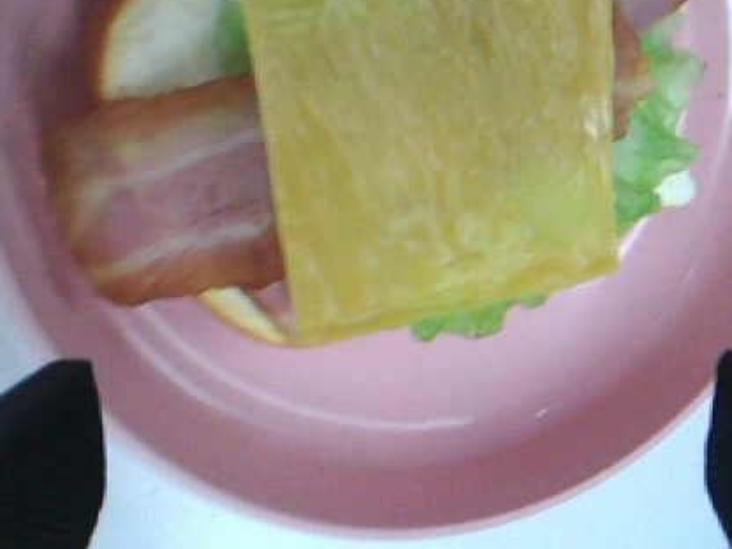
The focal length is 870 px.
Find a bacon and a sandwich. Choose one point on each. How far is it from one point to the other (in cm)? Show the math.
Bacon: pixel (159, 183), depth ~ 17.5 cm
Sandwich: pixel (391, 94), depth ~ 16.9 cm
Offset across the image ~ 5.0 cm
Depth offset = 17.5 - 16.9 = 0.6 cm
Distance = sqrt(offset across the image**2 + depth offset**2) = sqrt(5.0**2 + 0.6**2) = 5.0 cm
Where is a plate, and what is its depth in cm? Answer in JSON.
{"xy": [391, 433], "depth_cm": 22.8}
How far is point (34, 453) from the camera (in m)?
0.10
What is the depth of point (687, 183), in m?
0.23
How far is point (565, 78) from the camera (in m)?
0.18
